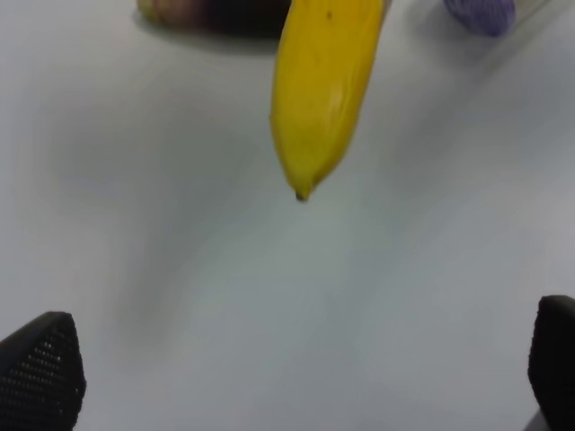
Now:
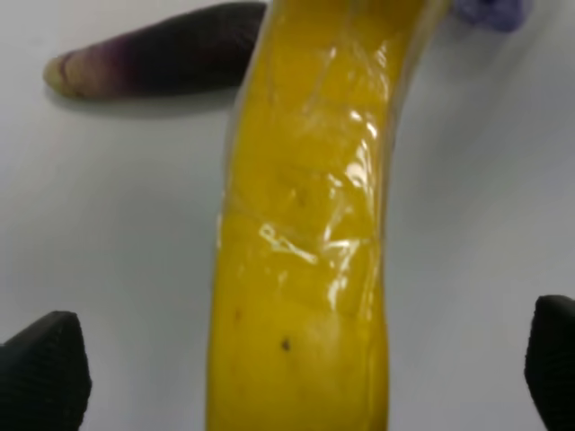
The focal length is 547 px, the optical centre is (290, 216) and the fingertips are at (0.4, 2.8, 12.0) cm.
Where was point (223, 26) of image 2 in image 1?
out of view
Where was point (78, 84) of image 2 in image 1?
[164, 9]
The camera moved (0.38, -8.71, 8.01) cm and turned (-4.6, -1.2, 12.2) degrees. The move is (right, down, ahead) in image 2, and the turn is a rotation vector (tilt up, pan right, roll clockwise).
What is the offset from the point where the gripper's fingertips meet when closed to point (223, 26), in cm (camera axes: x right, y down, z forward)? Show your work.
Match in image 1: out of view, so can't triangulate
Depth ~ 29.1 cm
Right of the camera = (x - centre x) * depth / focal length = (223 - 290) * 29.1 / 547 = -3.6 cm
Down from the camera = (y - centre y) * depth / focal length = (26 - 216) * 29.1 / 547 = -10.1 cm
From the fingertips = (right, down, depth) - fingertips = (-3.6, -10.1, 29.1) - (0.4, 2.8, 12.0) = (-4.0, -12.9, 17.1) cm
Between the fingers? no
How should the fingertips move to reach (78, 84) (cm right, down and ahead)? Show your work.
Match in image 1: (164, 9)
Lens distortion: small
With the camera's turn undone = (164, 9) rotated by (4.6, 1.2, -12.2) degrees = (125, -10)
Disparity in y = -10 - 84 = -94 px
Pixels from centre = -10 - 216 = -226 px
Depth = (focal length * move down - pixels from centre * move ahead) / disparity = (547 * (-8.71) - (-226) * 8.01) / (-94) = (-4764.37 - (-1810.26)) / (-94) = -2954.11 / (-94) = 31.4 cm
Right of the camera ~ -12.0 cm
Down from the camera ~ -7.5 cm
From the fingertips = (right, down, depth) - fingertips = (-12.0, -7.5, 31.4) - (0.4, 2.8, 12.0) = (-12.4, -10.3, 19.4) cm
Between the fingers? no
